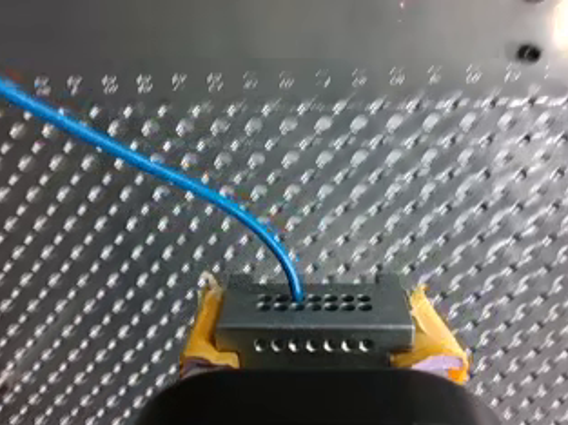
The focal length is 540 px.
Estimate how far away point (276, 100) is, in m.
0.303
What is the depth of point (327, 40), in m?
0.288
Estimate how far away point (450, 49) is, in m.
0.285
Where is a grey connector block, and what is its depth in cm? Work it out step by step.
Pixel: (316, 338)
Edges: (216, 321), (411, 321)
Apparent span = 411 - 216 = 195 px
Actual span ~ 4.3 cm
Depth = focal length * actual span / apparent span = 540 * 4.3 / 195 = 11.9 cm
